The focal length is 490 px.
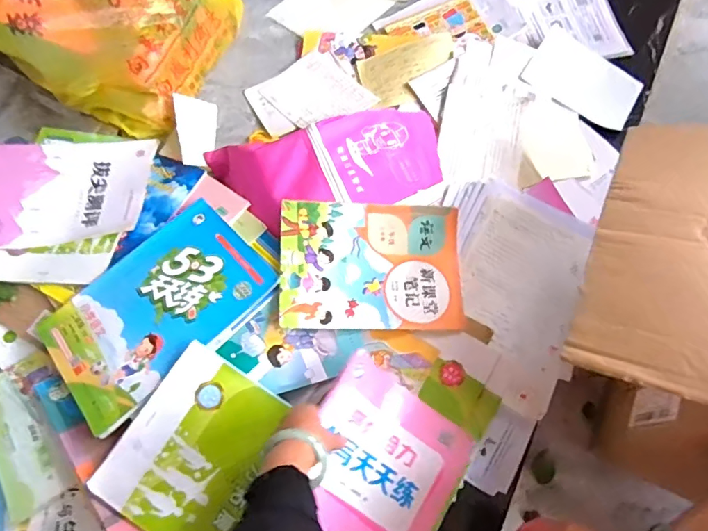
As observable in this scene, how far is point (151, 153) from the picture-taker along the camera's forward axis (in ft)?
2.81

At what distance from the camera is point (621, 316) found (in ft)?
1.47

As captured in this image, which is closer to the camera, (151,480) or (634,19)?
(151,480)

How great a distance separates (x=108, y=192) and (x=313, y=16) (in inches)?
21.91

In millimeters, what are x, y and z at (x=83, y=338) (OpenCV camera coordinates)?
(-370, 100, 683)

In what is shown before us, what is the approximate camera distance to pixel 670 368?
0.41 meters

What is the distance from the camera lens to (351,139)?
765 mm

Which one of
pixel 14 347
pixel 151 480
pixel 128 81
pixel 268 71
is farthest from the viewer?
pixel 268 71

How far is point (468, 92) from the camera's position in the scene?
2.873 feet

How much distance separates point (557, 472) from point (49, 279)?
806 millimetres

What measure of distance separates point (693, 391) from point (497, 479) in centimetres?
31.7

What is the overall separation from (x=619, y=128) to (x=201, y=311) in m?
0.81

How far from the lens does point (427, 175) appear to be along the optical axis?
764 millimetres

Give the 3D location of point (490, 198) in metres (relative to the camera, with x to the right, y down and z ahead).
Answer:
(0.212, -0.104, 0.751)

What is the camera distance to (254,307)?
2.180 feet

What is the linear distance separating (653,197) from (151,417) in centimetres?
62.6

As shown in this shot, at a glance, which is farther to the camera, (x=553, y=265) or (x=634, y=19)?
(x=634, y=19)

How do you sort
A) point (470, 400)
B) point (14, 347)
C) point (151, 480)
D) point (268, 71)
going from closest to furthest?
point (151, 480) → point (470, 400) → point (14, 347) → point (268, 71)

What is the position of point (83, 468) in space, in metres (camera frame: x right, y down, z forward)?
(-0.331, 0.249, 0.609)

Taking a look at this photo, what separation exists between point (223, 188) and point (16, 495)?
490 millimetres

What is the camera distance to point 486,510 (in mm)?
779

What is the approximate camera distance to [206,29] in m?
0.90

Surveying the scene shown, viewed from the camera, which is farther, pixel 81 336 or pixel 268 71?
pixel 268 71
